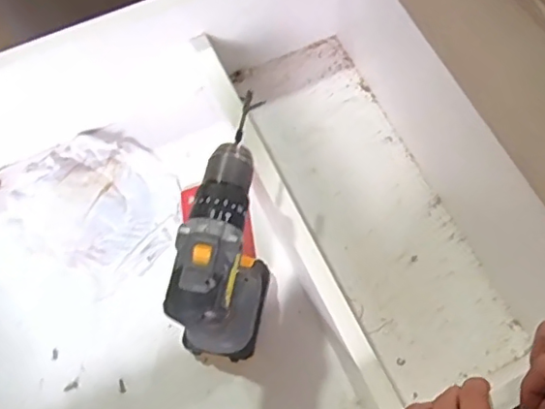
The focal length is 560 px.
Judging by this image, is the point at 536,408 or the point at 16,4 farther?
the point at 16,4

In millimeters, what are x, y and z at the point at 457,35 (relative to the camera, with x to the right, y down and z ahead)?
(188, -172, 565)

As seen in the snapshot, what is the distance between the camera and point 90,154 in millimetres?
715

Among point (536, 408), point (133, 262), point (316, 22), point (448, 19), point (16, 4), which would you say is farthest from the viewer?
point (16, 4)

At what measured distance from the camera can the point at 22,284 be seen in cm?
66.3

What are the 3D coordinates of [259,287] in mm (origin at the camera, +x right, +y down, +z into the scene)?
(-13, 90, 611)

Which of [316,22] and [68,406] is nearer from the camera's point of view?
[68,406]

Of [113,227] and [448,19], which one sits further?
[113,227]

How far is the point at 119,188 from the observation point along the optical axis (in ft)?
2.284

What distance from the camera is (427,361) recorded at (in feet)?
2.025

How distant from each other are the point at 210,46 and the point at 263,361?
0.366 metres

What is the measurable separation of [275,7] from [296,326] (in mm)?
383

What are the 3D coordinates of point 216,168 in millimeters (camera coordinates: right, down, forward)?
(-49, -32, 497)

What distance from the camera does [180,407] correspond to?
0.615 metres

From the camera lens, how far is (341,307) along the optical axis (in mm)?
550

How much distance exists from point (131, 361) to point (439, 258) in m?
0.377

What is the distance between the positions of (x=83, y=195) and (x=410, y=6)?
431mm

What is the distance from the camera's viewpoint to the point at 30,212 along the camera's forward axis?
0.687 m

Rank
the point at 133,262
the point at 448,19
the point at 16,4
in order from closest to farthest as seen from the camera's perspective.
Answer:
the point at 448,19 → the point at 133,262 → the point at 16,4

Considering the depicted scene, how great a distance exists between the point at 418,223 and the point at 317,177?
0.136 meters

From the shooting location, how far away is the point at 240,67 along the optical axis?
779 mm

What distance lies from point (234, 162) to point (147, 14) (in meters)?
0.242

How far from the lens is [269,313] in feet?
2.130
